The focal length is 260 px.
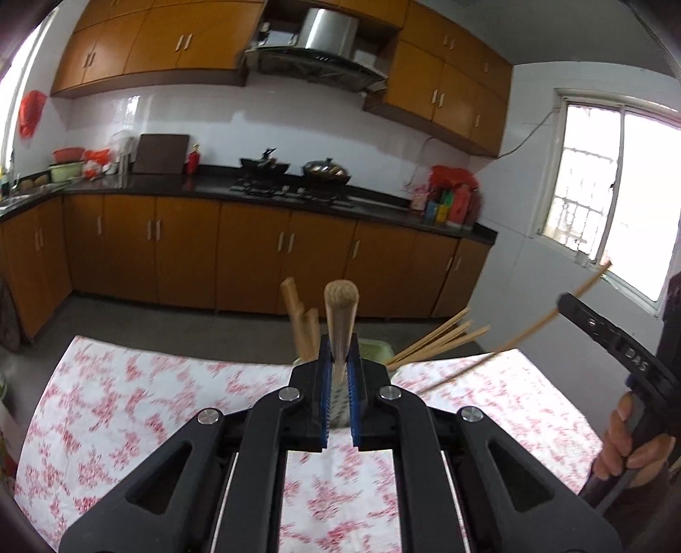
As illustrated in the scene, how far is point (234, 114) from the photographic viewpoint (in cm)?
144.2

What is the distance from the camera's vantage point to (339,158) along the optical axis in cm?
178.4

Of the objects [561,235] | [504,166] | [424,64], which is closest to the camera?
[424,64]

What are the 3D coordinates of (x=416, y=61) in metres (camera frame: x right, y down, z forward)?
(0.503, -1.416, 1.245)

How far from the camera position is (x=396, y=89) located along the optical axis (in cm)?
132.1

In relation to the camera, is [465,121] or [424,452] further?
[465,121]

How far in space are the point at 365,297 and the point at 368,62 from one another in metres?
1.762

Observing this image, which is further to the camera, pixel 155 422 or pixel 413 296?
pixel 413 296

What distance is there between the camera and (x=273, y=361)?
1.292m

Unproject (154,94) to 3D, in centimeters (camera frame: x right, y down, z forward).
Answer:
(-132.2, -130.1, 117.2)

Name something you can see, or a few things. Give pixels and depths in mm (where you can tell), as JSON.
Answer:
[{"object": "red-and-white floral cloth", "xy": [128, 404]}, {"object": "pale green perforated utensil holder", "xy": [377, 350], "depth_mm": 363}, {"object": "wooden chopstick", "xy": [341, 323]}]

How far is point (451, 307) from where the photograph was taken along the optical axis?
1.974 metres

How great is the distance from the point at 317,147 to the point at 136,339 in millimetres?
1694

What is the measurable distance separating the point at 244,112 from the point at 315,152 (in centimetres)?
59.4

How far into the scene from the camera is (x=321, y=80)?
1.412 meters

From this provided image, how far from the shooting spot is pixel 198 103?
1.323 m

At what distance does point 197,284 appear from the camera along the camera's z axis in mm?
1348

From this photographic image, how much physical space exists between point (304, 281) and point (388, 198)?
1009mm
